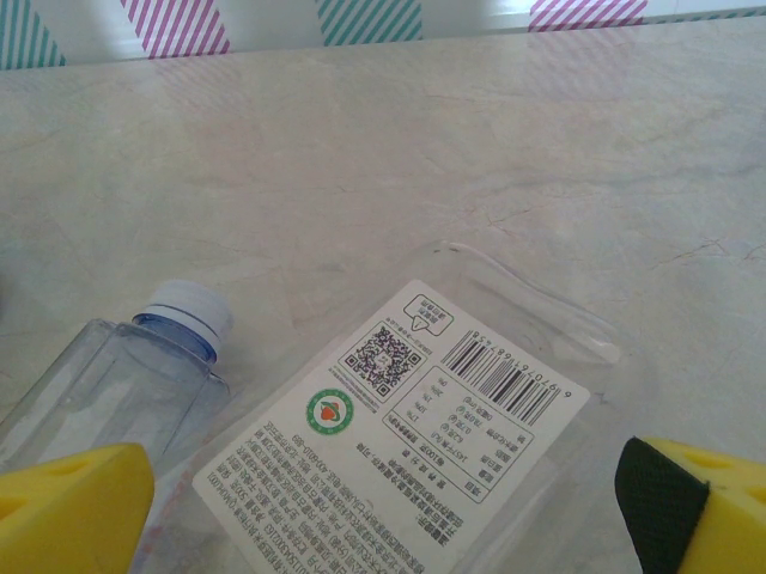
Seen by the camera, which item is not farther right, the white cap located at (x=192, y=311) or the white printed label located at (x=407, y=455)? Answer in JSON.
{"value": "the white cap"}
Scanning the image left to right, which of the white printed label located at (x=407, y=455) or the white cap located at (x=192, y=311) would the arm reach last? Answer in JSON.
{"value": "the white printed label"}
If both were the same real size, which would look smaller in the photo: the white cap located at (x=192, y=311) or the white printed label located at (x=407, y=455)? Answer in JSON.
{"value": "the white cap"}
